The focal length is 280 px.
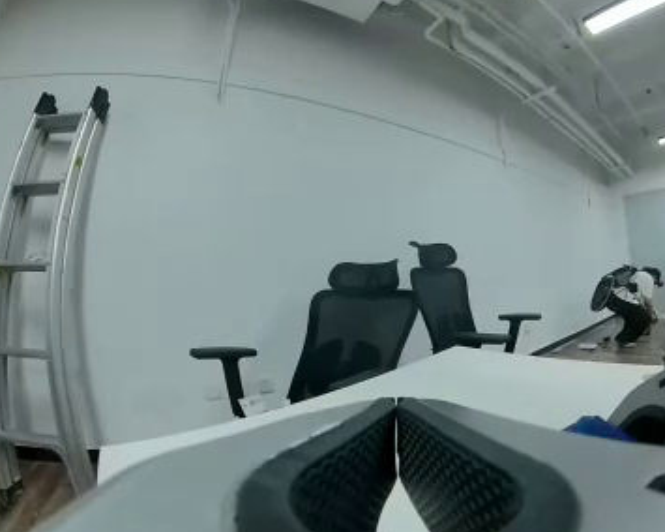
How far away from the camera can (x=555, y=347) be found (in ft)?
9.012

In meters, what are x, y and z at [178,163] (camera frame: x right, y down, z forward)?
(-0.896, -0.567, 1.521)

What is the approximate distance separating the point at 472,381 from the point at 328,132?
1.811 meters

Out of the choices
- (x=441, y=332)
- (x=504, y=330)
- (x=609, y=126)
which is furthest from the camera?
(x=609, y=126)

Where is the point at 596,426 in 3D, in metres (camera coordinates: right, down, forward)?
(0.157, 0.105, 0.114)

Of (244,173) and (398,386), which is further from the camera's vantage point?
(244,173)

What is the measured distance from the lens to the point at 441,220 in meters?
2.161

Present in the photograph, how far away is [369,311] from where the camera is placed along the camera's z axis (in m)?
1.206

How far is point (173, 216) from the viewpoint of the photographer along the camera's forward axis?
4.952 ft

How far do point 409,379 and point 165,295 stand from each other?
1.416 meters

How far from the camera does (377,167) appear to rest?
1967 mm

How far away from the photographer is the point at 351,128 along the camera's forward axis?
1905 mm

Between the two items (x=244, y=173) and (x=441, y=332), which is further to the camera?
(x=244, y=173)

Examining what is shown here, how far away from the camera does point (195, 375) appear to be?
1.508 meters

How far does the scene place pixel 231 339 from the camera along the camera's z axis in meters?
1.593

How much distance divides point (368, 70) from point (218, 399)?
8.328 ft

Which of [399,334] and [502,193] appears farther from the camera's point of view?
[502,193]

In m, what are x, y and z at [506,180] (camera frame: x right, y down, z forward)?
(1.811, -0.911, 2.513)

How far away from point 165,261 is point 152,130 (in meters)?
0.758

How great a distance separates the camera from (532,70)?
234.3cm

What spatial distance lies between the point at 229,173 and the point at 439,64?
2248 mm

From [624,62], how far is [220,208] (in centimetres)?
468.1

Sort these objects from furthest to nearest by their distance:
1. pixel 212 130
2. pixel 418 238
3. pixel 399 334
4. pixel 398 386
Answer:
pixel 418 238 > pixel 212 130 > pixel 399 334 > pixel 398 386
